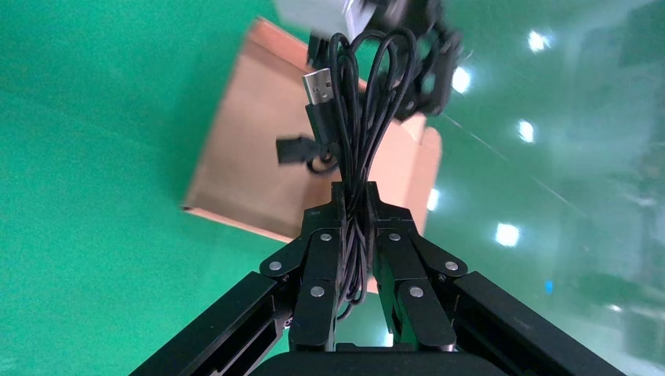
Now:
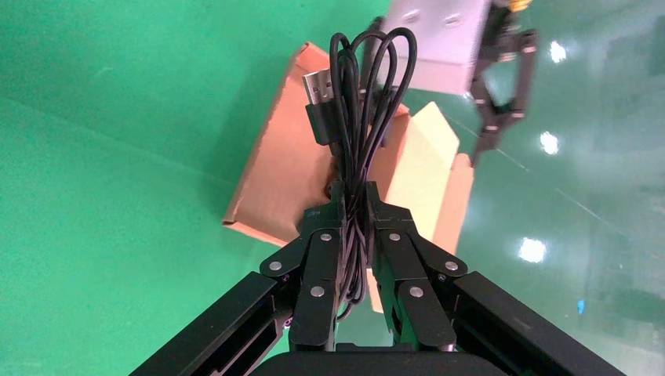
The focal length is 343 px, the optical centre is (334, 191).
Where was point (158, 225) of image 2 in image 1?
[115, 205]
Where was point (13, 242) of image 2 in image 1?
out of view
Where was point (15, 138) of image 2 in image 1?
out of view
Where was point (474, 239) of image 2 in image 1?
[445, 222]
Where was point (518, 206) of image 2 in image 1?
[489, 191]
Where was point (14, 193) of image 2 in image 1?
out of view
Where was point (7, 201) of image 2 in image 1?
out of view
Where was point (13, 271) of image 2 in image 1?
out of view
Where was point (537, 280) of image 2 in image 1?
[507, 263]
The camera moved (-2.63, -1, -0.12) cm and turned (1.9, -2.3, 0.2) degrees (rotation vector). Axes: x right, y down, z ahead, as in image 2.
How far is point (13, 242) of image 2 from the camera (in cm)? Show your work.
Same point in image 1: out of view, so can't triangulate
Depth: about 31.1 cm
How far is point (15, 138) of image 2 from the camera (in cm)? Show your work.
Same point in image 1: out of view, so can't triangulate
Depth: about 31.4 cm
